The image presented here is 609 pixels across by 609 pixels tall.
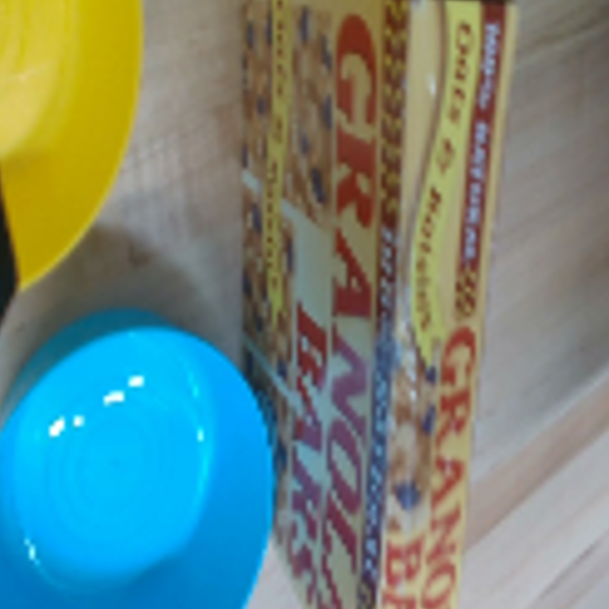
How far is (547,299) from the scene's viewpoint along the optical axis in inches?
15.20

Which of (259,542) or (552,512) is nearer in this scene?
(259,542)

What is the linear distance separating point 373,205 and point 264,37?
3.16 inches

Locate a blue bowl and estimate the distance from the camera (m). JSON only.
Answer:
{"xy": [126, 487], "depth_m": 0.271}

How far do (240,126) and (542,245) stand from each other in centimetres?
20.8

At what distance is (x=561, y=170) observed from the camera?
365 mm

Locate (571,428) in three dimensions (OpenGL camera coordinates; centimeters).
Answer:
(18.7, -6.5, -43.1)

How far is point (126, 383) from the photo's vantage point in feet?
0.856

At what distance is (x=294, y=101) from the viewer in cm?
21.4

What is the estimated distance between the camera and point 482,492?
39.9cm

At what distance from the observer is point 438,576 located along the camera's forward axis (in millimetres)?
205

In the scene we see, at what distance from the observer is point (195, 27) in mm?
241

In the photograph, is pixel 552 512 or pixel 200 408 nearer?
pixel 200 408

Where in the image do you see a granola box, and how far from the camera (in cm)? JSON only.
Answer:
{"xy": [363, 314], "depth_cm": 19.2}

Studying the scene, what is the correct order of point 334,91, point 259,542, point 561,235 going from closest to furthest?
point 334,91 → point 259,542 → point 561,235

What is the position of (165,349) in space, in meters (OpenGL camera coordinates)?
(-0.060, -0.014, -0.265)

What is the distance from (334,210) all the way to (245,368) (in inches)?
4.07

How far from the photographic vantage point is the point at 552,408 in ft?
1.361

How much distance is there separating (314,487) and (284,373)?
0.036 meters
